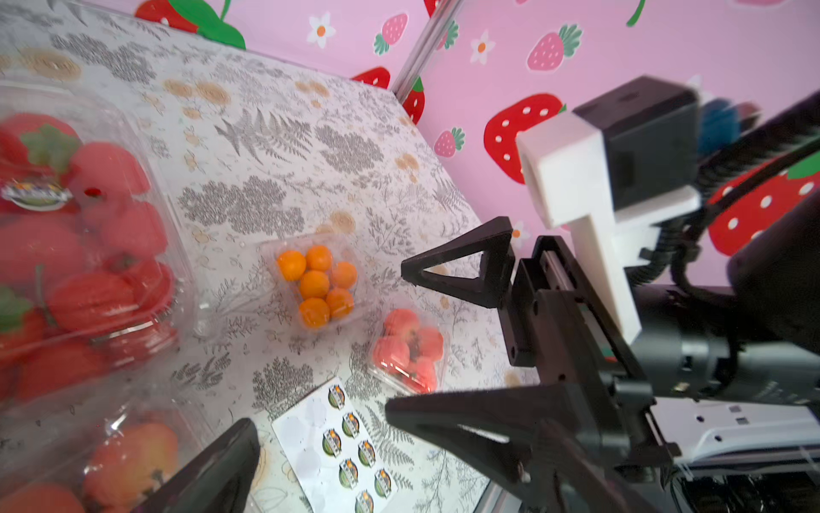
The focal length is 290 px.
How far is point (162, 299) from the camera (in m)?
0.209
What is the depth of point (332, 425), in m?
0.275
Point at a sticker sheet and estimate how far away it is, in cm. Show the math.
Position in the image: (331, 451)
Edges: (296, 476), (370, 438)
Span in pixels = √((370 - 296)² + (476 - 438)²) = 83 px
Real span ≈ 7.3 cm
Distance from the camera = focal length × real span / span in pixels = 290 × 7.3 / 83 = 25.5 cm
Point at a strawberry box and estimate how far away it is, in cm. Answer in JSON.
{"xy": [98, 293], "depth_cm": 18.2}
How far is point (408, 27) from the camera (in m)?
0.670
